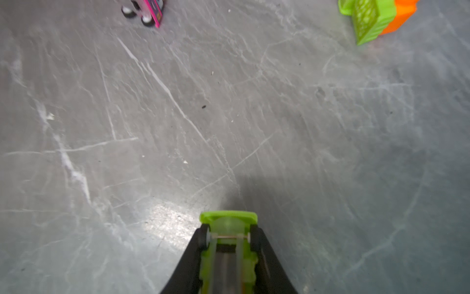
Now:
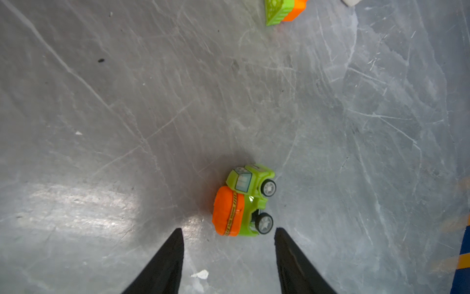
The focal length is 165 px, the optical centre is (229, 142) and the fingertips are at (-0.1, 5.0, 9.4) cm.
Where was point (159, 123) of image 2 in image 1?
[243, 155]
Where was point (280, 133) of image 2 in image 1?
[394, 167]
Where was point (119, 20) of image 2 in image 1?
[217, 75]
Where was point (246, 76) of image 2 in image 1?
[335, 102]
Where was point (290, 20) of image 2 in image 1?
[393, 30]
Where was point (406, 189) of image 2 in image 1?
out of view
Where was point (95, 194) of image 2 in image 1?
[191, 213]
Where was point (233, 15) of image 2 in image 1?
[315, 46]
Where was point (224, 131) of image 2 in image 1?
[310, 163]
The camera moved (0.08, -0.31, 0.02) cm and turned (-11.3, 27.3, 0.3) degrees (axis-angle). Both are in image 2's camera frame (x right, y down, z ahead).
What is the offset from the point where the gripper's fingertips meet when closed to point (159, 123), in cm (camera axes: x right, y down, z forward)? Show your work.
Same point in image 1: (243, 155)
Lens distortion: small
With the camera's turn undone = (243, 155) rotated by (11.3, -27.3, -0.3) degrees = (160, 122)
Disparity in x = 160 − 159 = 1 px, too small to triangulate
Depth ≈ 11.3 cm
Right of the camera = (x − centre x) × depth / focal length = (159 − 229) × 11.3 / 165 = -4.8 cm
Down from the camera = (y − centre y) × depth / focal length = (123 − 142) × 11.3 / 165 = -1.3 cm
From the fingertips = (right, down, depth) − fingertips = (-4.8, -1.3, 11.3) − (-0.1, 5.0, 9.4) = (-4.7, -6.3, 1.9) cm
Between the fingers? no
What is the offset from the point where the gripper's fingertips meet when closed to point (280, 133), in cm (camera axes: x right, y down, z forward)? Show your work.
Same point in image 1: (394, 167)
Lens distortion: small
With the camera's turn undone = (394, 167) rotated by (11.3, -27.3, -0.3) degrees = (281, 131)
Disparity in y = 131 − 133 = -2 px, too small to triangulate
Depth ≈ 14.7 cm
Right of the camera = (x − centre x) × depth / focal length = (280 − 229) × 14.7 / 165 = 4.5 cm
Down from the camera = (y − centre y) × depth / focal length = (133 − 142) × 14.7 / 165 = -0.8 cm
From the fingertips = (right, down, depth) − fingertips = (4.5, -0.8, 14.7) − (-0.1, 5.0, 9.4) = (4.6, -5.8, 5.3) cm
Between the fingers? no
